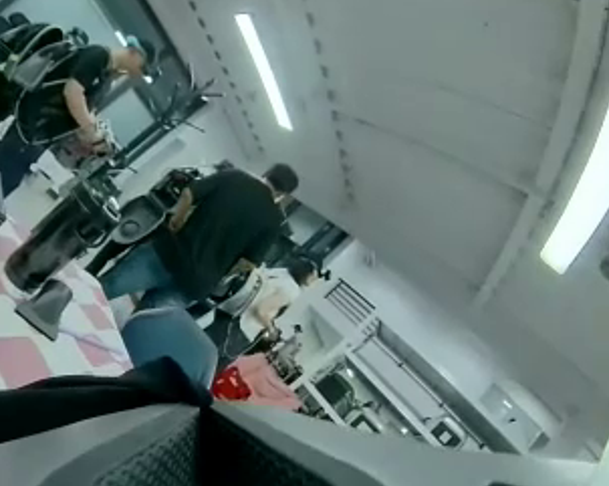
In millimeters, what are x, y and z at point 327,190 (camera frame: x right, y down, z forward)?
(310, -675, 4060)

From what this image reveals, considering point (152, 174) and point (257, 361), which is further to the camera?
point (152, 174)

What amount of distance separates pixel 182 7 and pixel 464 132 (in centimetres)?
339.3

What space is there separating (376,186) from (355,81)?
46.59 inches

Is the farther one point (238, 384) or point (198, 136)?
point (198, 136)

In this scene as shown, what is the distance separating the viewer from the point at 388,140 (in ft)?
9.026

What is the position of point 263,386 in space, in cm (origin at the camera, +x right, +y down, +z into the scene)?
(-28.6, 115.7, 233.6)

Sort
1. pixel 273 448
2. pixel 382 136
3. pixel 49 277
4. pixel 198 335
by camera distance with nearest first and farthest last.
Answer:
pixel 273 448
pixel 49 277
pixel 198 335
pixel 382 136

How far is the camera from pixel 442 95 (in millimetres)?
2035

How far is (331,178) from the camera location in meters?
3.794

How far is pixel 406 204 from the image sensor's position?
10.444ft

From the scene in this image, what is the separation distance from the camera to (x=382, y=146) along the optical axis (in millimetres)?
2863

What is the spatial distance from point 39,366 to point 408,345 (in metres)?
2.743

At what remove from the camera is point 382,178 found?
10.457 ft

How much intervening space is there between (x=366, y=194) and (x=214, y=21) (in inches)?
104.41

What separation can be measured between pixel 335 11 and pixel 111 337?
254.8cm

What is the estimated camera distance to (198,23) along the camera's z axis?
324.4 cm

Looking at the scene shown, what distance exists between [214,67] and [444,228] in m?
3.436

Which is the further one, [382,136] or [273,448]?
[382,136]

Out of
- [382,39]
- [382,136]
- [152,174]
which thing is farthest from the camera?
[152,174]

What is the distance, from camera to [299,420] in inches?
3.61

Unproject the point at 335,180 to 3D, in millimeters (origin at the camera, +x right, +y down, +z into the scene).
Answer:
(385, -741, 3742)

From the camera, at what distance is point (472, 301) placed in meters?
3.203
